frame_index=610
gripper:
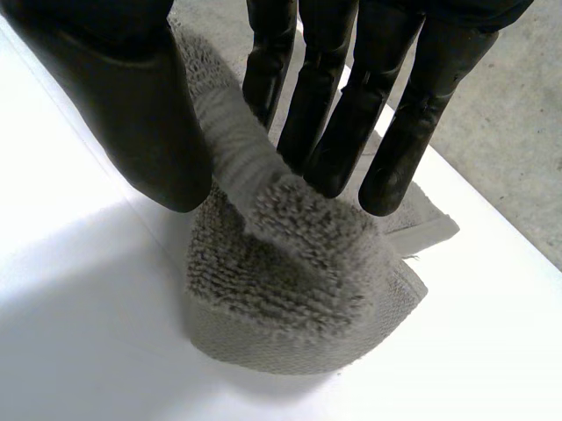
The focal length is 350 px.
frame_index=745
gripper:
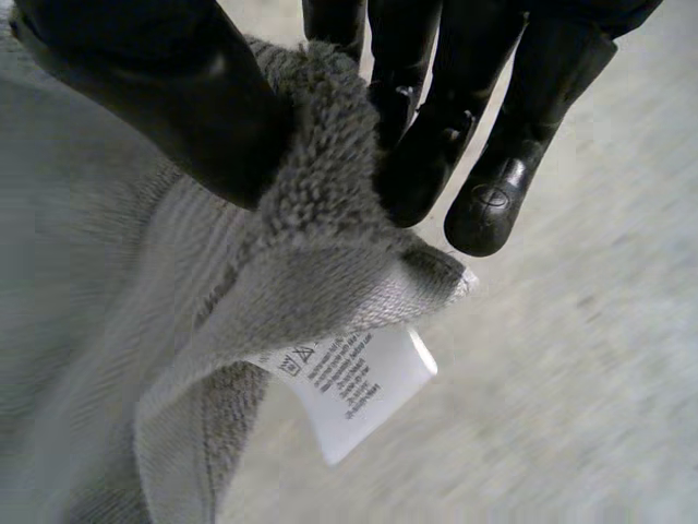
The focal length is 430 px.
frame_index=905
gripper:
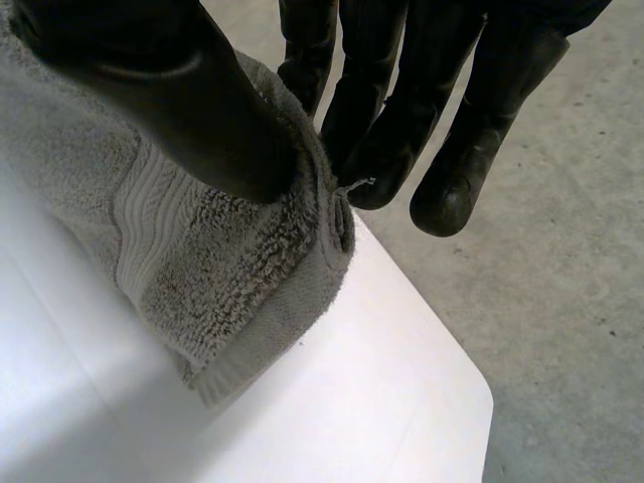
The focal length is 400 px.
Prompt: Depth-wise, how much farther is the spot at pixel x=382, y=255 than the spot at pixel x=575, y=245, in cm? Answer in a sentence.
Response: The front-to-back separation from the spot at pixel x=575, y=245 back to the spot at pixel x=382, y=255 is 12.5 cm.

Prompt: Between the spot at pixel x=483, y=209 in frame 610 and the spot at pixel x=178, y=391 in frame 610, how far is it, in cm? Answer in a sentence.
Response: The spot at pixel x=178, y=391 in frame 610 and the spot at pixel x=483, y=209 in frame 610 sit about 51.7 cm from each other.

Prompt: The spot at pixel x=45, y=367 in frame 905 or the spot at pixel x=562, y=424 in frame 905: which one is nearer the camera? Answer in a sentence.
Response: In the depth comparison of the spot at pixel x=45, y=367 in frame 905 and the spot at pixel x=562, y=424 in frame 905, the closer one is the spot at pixel x=45, y=367 in frame 905.

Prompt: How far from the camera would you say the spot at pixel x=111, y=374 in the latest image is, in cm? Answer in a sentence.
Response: The estimated depth of the spot at pixel x=111, y=374 in the latest image from the camera is 28.6 cm.

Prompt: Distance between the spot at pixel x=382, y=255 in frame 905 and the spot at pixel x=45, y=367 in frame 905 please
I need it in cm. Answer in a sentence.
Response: The distance separating the spot at pixel x=382, y=255 in frame 905 and the spot at pixel x=45, y=367 in frame 905 is roughly 54.3 cm.

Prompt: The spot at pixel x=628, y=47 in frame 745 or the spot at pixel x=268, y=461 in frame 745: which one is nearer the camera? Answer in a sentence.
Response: Of the spot at pixel x=628, y=47 in frame 745 and the spot at pixel x=268, y=461 in frame 745, the lower depth value goes to the spot at pixel x=268, y=461 in frame 745.

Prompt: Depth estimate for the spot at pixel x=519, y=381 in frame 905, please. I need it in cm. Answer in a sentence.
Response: From where the picture was taken, the spot at pixel x=519, y=381 in frame 905 is about 67.2 cm away.

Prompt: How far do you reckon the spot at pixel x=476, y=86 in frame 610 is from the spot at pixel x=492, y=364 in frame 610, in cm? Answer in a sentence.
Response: Between the spot at pixel x=476, y=86 in frame 610 and the spot at pixel x=492, y=364 in frame 610, the distance is 44.3 cm.

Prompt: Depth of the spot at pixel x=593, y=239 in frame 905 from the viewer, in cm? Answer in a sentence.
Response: From where the picture was taken, the spot at pixel x=593, y=239 in frame 905 is about 57.7 cm away.

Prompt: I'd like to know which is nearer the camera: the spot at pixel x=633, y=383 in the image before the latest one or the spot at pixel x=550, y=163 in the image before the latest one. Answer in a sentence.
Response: From the camera's viewpoint, the closer of the spot at pixel x=633, y=383 in the image before the latest one and the spot at pixel x=550, y=163 in the image before the latest one is the spot at pixel x=633, y=383 in the image before the latest one.

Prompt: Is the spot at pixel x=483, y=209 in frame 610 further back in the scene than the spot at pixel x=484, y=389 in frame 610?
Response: Yes.

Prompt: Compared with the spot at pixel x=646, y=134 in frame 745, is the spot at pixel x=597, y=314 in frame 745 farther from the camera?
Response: No.

